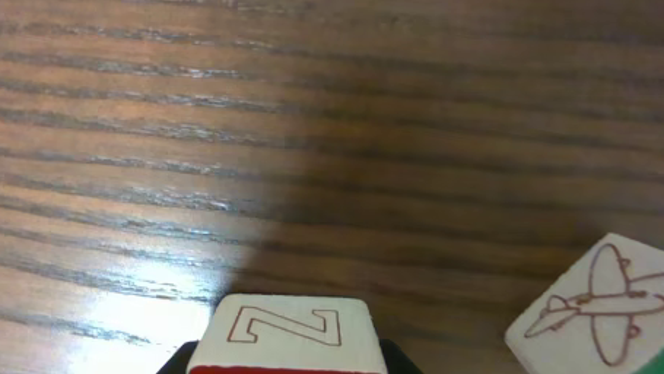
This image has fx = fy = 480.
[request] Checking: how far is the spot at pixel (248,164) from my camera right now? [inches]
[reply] Roughly 3.8 inches.
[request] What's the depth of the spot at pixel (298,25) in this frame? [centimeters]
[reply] The camera is 9.3 centimeters from the spot at pixel (298,25).
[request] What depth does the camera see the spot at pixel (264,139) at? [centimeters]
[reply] About 9.5 centimeters from the camera.
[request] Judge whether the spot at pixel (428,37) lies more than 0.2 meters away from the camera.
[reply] no
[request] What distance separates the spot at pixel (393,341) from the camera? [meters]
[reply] It's about 0.100 meters away.
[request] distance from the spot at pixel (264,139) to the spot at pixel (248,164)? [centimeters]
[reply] Best guess: 0.6 centimeters.
